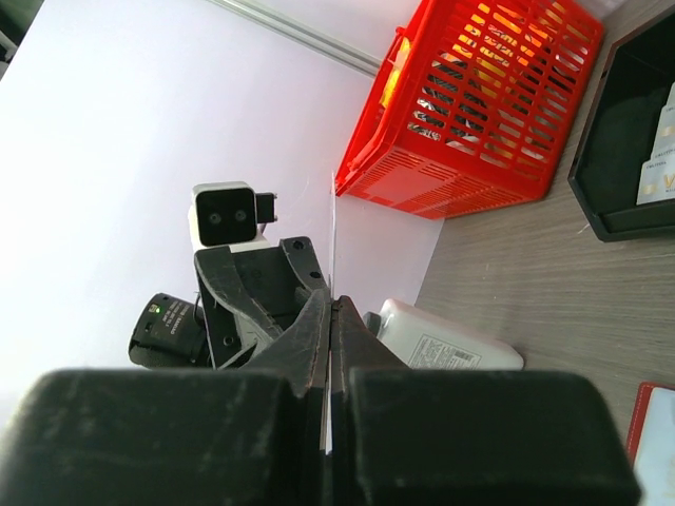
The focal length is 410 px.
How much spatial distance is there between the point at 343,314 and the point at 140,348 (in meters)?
0.248

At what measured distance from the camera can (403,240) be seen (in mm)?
901

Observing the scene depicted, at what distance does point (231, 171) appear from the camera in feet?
2.791

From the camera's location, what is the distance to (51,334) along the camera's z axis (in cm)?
75.6

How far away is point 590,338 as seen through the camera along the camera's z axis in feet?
1.223

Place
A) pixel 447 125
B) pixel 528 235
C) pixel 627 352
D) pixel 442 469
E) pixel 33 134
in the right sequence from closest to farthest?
pixel 442 469, pixel 627 352, pixel 447 125, pixel 528 235, pixel 33 134

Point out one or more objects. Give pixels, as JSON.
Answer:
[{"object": "card", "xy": [334, 236]}]

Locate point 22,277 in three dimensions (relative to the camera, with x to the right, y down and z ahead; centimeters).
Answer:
(-58.2, 4.6, 75.1)

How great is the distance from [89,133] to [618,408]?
3.008 ft

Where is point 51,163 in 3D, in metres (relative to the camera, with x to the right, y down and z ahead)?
(-0.545, -0.168, 0.772)

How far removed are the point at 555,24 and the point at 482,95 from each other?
14.6 cm

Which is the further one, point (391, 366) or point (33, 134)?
point (33, 134)

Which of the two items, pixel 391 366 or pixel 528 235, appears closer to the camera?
pixel 391 366

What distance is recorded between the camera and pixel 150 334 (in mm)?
307

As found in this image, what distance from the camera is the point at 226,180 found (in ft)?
2.756

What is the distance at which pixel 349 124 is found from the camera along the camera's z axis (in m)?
0.903

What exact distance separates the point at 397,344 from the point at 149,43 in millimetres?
789

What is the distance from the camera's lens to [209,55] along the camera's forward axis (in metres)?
0.853
